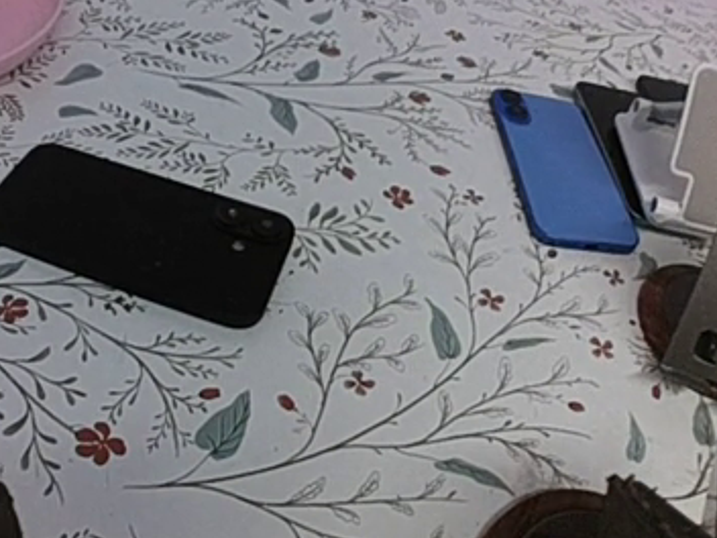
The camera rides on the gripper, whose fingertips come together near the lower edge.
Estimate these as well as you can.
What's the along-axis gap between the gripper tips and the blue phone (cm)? 29.0 cm.
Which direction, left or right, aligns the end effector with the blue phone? Right.
